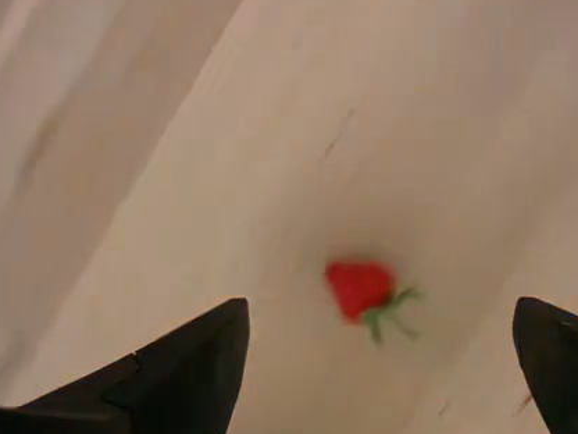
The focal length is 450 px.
Quick one: fingertip distance to the small red strawberry at (360, 290)? Use a full sentence.
Answer: Right now, the small red strawberry at (360, 290) is 120 millimetres from the gripper tips.
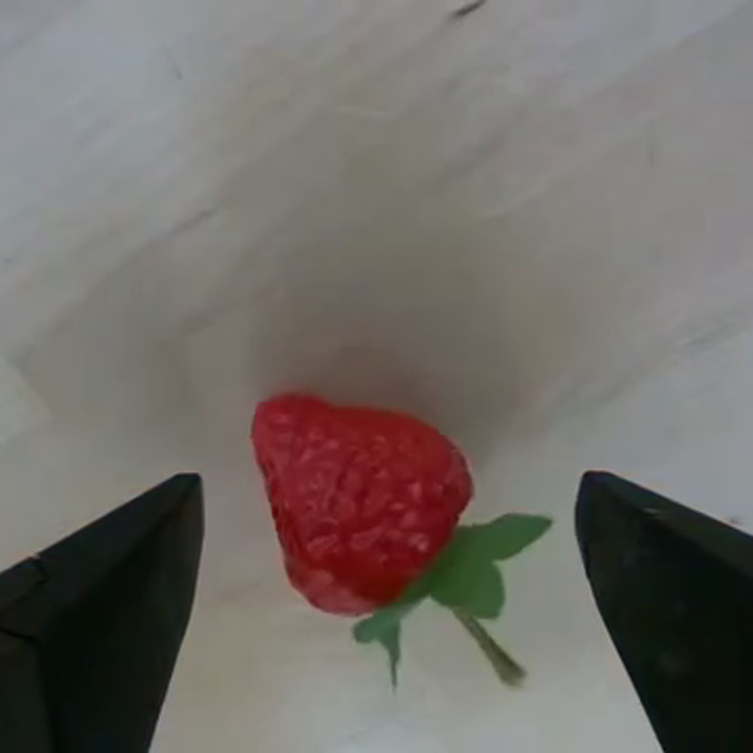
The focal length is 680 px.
Quick one: fingertip distance to the small red strawberry at (356, 503)? Use a full sentence.
Answer: Right now, the small red strawberry at (356, 503) is 14 millimetres from the gripper tips.
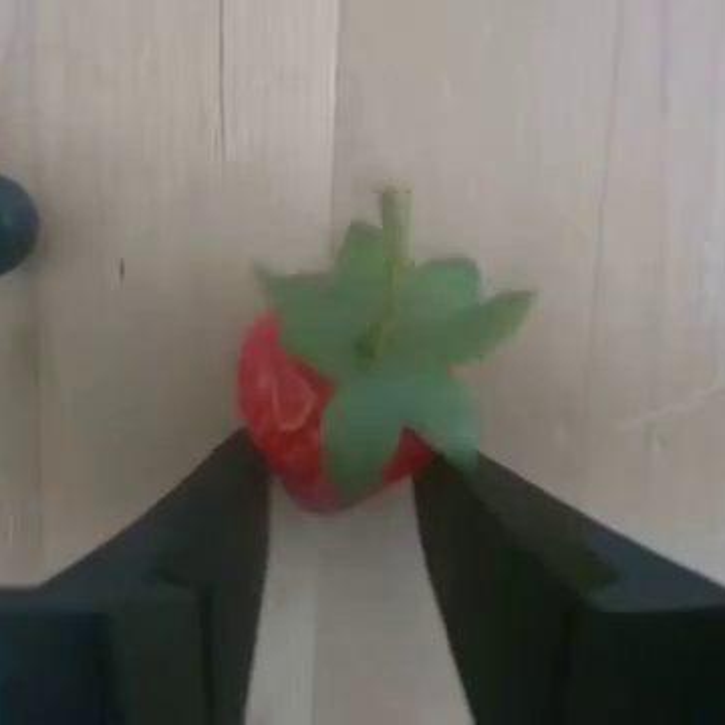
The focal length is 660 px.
Quick one: fingertip distance to the stalk at (395, 226)? Use a full sentence.
Answer: Right now, the stalk at (395, 226) is 41 millimetres from the gripper tips.
